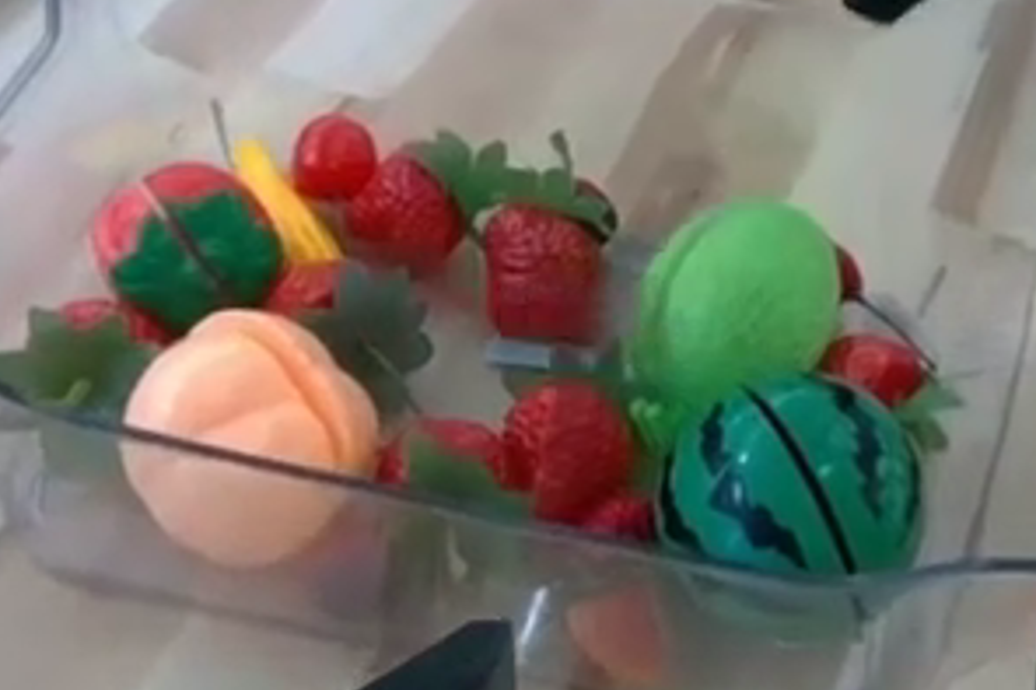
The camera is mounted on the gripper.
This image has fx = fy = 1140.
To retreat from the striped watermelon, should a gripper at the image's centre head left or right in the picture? left
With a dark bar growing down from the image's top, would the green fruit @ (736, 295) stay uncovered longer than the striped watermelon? no
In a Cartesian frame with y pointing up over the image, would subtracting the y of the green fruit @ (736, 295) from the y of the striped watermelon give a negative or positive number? negative
